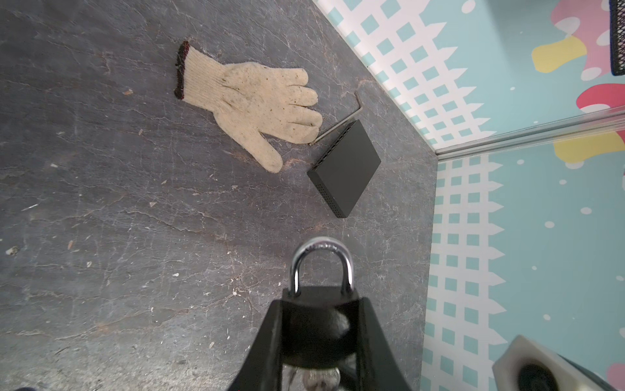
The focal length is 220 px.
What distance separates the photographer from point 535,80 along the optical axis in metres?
0.49

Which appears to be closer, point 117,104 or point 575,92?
point 117,104

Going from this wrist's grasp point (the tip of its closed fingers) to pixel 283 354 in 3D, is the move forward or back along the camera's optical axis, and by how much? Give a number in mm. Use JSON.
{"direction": "back", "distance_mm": 17}

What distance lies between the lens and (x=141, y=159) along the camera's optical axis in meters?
0.23

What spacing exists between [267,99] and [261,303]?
273 mm

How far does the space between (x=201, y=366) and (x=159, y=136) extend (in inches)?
9.66

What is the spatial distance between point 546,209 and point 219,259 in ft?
2.36

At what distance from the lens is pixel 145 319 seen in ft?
0.72

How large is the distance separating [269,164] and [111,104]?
0.18 m

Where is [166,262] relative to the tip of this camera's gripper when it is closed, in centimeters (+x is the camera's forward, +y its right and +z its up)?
(14.1, -16.1, -2.3)

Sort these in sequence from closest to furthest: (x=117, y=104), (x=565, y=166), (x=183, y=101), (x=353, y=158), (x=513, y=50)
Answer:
(x=117, y=104)
(x=183, y=101)
(x=353, y=158)
(x=513, y=50)
(x=565, y=166)

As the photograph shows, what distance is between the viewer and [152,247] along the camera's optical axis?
0.751ft

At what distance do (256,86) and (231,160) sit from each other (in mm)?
109

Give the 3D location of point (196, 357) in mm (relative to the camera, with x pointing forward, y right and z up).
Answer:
(244, -135, -176)

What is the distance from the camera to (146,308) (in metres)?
0.22

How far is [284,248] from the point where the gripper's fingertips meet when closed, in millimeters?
242

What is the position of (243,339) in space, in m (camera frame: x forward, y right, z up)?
(0.277, -0.094, -0.179)

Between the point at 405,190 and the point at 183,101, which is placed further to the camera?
the point at 405,190

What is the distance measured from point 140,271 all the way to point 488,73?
712 millimetres

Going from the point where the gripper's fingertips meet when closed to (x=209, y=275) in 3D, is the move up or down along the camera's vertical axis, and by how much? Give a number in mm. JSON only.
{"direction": "down", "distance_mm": 45}

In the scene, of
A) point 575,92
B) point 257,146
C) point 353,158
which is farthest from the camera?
point 575,92

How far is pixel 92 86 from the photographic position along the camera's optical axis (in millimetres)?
212

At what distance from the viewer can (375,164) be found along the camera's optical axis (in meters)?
0.45

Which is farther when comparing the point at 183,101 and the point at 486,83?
the point at 486,83

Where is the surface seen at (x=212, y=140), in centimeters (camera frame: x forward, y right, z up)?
(27.7, -13.2, 5.7)

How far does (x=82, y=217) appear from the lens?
0.653 feet

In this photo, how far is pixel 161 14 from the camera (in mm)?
255
